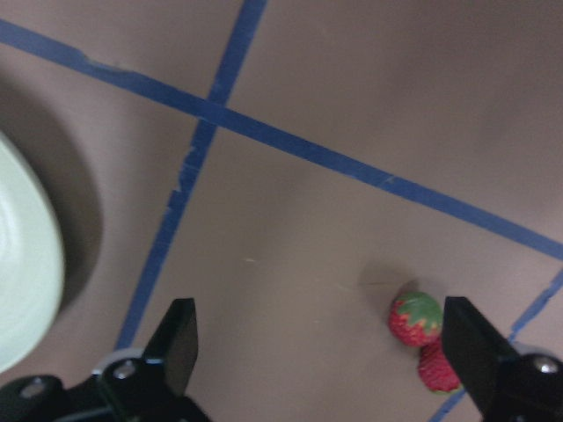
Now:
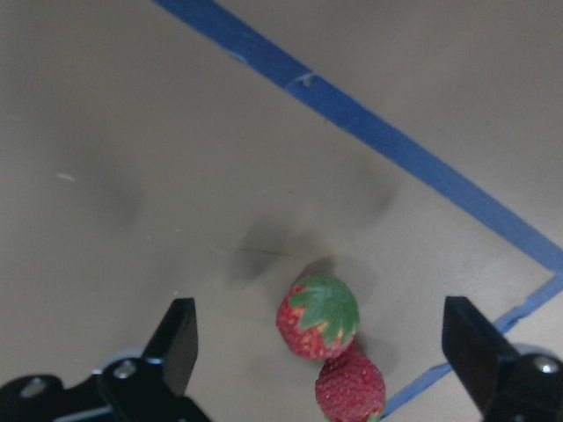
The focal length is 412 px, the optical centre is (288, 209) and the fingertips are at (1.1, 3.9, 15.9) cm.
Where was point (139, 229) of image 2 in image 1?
[294, 284]
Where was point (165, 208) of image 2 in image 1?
[309, 268]
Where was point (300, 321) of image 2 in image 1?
[408, 321]
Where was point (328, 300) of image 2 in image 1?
[423, 306]
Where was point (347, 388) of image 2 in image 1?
[442, 364]
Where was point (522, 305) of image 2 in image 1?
[549, 287]
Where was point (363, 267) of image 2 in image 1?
[438, 281]
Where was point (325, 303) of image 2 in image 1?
[421, 308]
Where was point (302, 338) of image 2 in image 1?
[410, 332]
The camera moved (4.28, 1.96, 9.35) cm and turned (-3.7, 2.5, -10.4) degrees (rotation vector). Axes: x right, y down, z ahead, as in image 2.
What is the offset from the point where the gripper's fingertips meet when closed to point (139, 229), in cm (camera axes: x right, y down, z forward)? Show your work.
In image 1: (294, 284)
Lens distortion: small
Without the rotation = (294, 284) rotated by (3.7, -2.5, 10.4) degrees = (265, 255)
Shift in x = 265 - 139 = 126 px
Pixels from centre = 265 - 288 = -23 px
Depth = (focal length * move right - pixels from centre * move ahead) / shift = (412 * 4.28 - (-23) * 9.35) / 126 = (1763.36 - (-215.05)) / 126 = 1978.41 / 126 = 15.7 cm
Right of the camera = (x - centre x) * depth / focal length = (139 - 288) * 15.7 / 412 = -5.7 cm
Down from the camera = (y - centre y) * depth / focal length = (229 - 209) * 15.7 / 412 = 0.8 cm
From the fingertips = (right, down, depth) - fingertips = (-5.7, 0.8, 15.7) - (1.1, 3.9, 15.9) = (-6.8, -3.1, -0.2) cm
If I closed now, would that point be between the fingertips? no
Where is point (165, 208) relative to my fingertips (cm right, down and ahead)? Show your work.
In image 1: (309, 268)
Lens distortion: small
Without the rotation = (309, 268) rotated by (3.7, -2.5, 10.4) degrees = (283, 242)
Shift in x = 283 - 165 = 118 px
Pixels from centre = 283 - 288 = -5 px
Depth = (focal length * move right - pixels from centre * move ahead) / shift = (412 * 4.28 - (-5) * 9.35) / 118 = (1763.36 - (-46.75)) / 118 = 1810.11 / 118 = 15.3 cm
Right of the camera = (x - centre x) * depth / focal length = (165 - 288) * 15.3 / 412 = -4.6 cm
Down from the camera = (y - centre y) * depth / focal length = (208 - 209) * 15.3 / 412 = 0.0 cm
From the fingertips = (right, down, depth) - fingertips = (-4.6, 0.0, 15.3) - (1.1, 3.9, 15.9) = (-5.7, -3.9, -0.6) cm
If I closed now, would that point be between the fingertips? no
